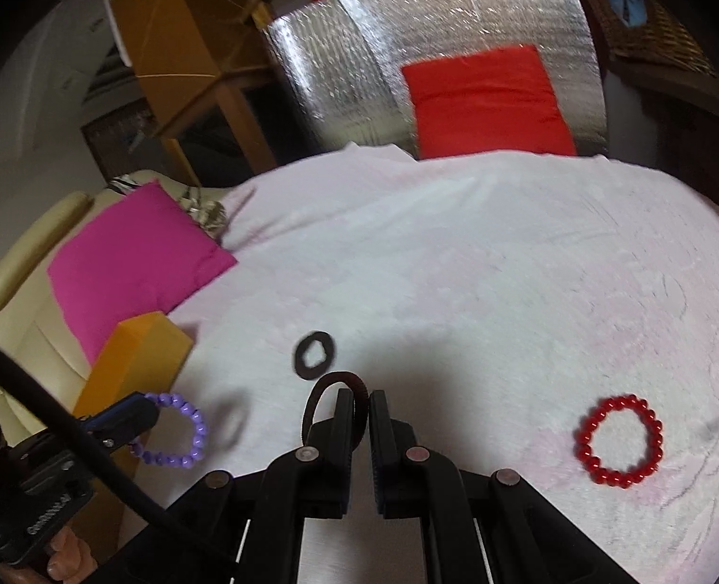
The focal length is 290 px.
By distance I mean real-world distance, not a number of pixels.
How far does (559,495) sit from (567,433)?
38mm

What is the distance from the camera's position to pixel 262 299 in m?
0.359

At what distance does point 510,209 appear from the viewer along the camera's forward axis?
327 millimetres

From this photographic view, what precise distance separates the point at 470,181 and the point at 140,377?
1.760ft

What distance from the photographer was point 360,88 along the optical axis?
77.1 cm

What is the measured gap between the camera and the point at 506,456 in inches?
5.18

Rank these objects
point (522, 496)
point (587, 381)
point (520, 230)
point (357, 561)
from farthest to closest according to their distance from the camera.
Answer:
1. point (520, 230)
2. point (587, 381)
3. point (357, 561)
4. point (522, 496)

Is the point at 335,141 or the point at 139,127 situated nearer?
the point at 335,141

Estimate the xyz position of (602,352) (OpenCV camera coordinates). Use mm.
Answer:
(171, 37, 149)

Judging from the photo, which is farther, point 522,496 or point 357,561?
point 357,561

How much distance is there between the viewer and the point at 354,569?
10.6cm

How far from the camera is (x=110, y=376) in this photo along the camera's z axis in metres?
0.339

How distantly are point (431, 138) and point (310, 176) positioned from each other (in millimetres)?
313

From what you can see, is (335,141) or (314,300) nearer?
(314,300)

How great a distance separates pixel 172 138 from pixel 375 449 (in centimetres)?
119.3

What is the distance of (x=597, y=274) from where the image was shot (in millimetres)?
199

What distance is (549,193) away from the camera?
0.330m

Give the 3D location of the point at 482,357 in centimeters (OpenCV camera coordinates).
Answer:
(8.6, 4.5, 18.9)

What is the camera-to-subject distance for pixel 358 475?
15.6cm

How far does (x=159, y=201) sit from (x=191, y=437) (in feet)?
1.805

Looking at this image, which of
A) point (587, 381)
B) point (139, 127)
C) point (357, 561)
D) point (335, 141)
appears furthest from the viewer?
point (139, 127)

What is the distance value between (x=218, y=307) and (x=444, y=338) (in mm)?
322

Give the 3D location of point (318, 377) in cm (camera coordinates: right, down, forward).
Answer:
(-3.4, 7.1, 23.3)
